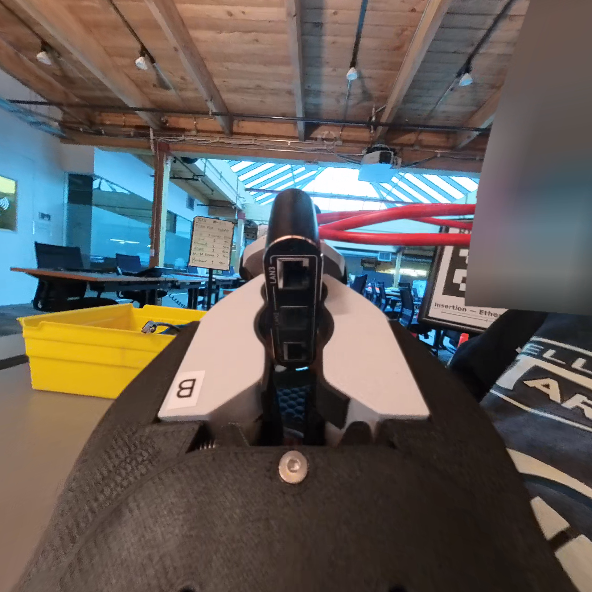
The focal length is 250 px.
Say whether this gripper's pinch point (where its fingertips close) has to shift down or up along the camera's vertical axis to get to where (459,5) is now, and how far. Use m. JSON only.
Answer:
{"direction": "up", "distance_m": 2.555}

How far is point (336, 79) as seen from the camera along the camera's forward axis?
10.263ft

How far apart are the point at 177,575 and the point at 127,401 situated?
0.041 metres

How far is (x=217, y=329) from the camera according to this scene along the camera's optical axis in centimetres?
9.0

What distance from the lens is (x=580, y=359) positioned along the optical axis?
0.630ft

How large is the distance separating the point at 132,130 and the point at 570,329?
233.28 inches

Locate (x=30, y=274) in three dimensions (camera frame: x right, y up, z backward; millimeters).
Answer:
(-2128, 172, -1992)

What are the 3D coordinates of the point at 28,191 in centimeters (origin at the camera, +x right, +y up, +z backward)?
(-437.3, 171.7, -406.1)

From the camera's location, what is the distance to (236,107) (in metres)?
3.851

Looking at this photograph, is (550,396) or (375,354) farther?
(550,396)

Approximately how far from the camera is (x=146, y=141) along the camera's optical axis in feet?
14.413

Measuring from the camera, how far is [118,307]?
0.490 metres

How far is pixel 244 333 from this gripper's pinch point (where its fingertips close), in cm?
6.3

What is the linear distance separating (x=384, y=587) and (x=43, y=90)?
5.952m

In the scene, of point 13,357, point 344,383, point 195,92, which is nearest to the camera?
point 344,383

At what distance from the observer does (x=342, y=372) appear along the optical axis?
7.4cm

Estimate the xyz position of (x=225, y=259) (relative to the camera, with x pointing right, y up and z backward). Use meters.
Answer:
(-0.454, 0.238, -1.602)

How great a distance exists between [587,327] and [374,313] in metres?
0.236

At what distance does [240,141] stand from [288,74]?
132.7 centimetres

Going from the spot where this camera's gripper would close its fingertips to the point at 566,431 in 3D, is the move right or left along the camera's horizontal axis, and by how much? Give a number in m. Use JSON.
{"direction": "right", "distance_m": 0.176}

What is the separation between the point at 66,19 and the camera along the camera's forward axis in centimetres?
259.7

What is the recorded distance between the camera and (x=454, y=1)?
7.126 feet

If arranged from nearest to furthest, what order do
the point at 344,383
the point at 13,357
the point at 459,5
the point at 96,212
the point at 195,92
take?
1. the point at 344,383
2. the point at 13,357
3. the point at 459,5
4. the point at 195,92
5. the point at 96,212

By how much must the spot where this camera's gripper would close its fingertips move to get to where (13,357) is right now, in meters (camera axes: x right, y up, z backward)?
(-0.504, -0.120, -0.301)

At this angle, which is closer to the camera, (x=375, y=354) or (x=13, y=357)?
(x=375, y=354)

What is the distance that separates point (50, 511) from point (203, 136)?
5168 millimetres

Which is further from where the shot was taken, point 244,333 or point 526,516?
point 244,333
